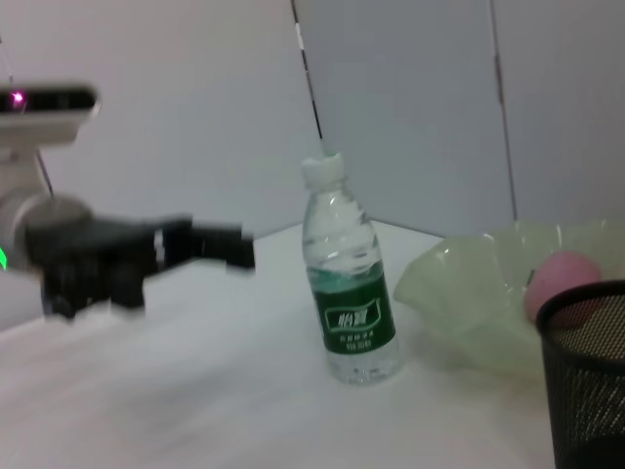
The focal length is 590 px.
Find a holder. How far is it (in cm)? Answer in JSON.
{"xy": [591, 382], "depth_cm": 26.2}
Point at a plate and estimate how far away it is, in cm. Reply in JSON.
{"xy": [469, 294], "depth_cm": 54.2}
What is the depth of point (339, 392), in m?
0.47
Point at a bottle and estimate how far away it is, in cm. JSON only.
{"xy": [347, 283], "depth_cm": 43.3}
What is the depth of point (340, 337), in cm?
44.9
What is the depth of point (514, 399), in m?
0.41
